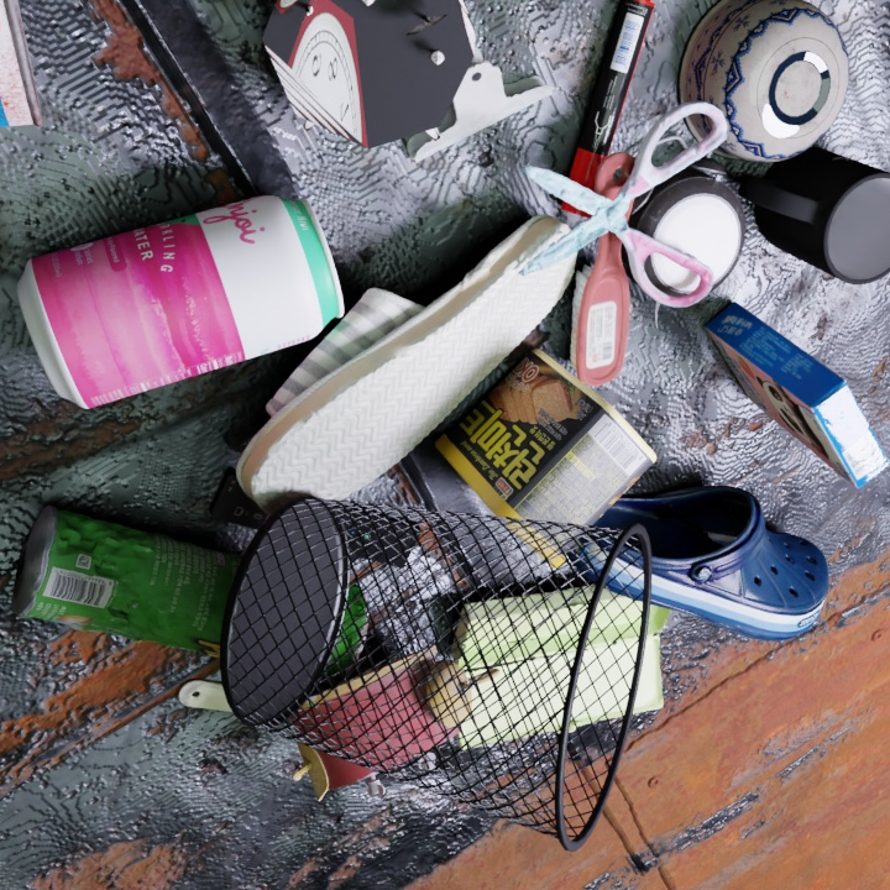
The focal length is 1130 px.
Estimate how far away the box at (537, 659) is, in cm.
92.3
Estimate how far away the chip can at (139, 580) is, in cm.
75.3
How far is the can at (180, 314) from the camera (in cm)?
65.6
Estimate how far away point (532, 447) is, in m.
0.74
